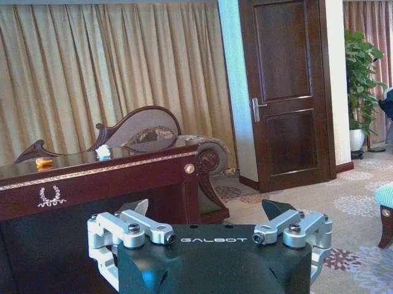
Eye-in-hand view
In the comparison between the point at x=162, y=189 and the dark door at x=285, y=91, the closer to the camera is the point at x=162, y=189.
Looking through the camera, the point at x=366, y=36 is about 354.1 centimetres away.
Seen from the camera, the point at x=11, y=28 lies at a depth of 255.1 centimetres.
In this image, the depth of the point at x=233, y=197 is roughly 255.3 centimetres.
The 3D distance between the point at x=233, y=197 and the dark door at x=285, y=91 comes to 121.1 centimetres.
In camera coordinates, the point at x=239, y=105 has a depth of 269.0 centimetres.
